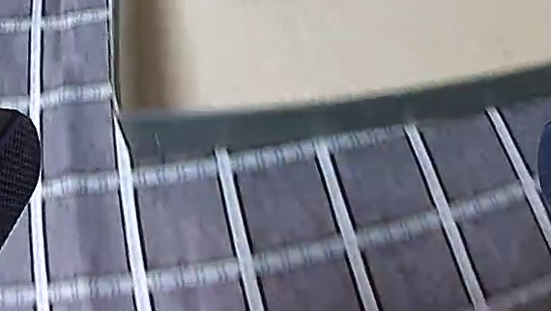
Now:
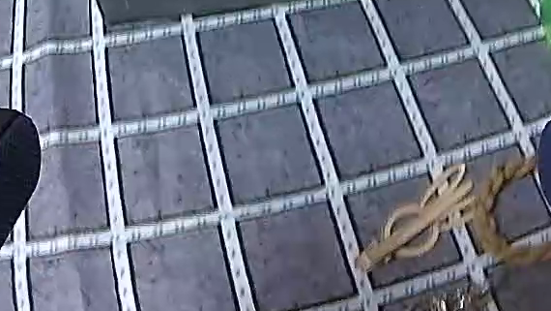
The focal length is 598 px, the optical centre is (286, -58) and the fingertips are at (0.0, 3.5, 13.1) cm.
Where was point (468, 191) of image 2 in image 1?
out of view
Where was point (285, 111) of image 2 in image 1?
[331, 264]
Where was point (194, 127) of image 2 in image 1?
[235, 281]
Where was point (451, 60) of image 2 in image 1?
[501, 201]
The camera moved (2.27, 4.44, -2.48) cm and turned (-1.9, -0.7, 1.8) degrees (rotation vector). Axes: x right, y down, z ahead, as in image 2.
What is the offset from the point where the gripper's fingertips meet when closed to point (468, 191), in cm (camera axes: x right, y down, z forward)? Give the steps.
Same point in image 1: out of view, so can't triangulate
Depth: about 19.9 cm
Right of the camera: about 6.7 cm
Down from the camera: about 9.1 cm
From the fingertips = (right, down, depth) - fingertips = (6.7, 9.1, 19.9) - (0.0, 3.5, 13.1) = (6.7, 5.6, 6.8) cm
Is that point where the fingertips would close? no
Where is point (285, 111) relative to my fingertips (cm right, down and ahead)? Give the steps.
Same point in image 1: (331, 264)
Lens distortion: too large to triangulate
Depth: about 22.3 cm
Right of the camera: about 0.0 cm
Down from the camera: about 6.5 cm
From the fingertips = (right, down, depth) - fingertips = (0.0, 6.5, 22.3) - (0.0, 3.5, 13.1) = (0.0, 3.0, 9.2) cm
Is that point where the fingertips would close? no
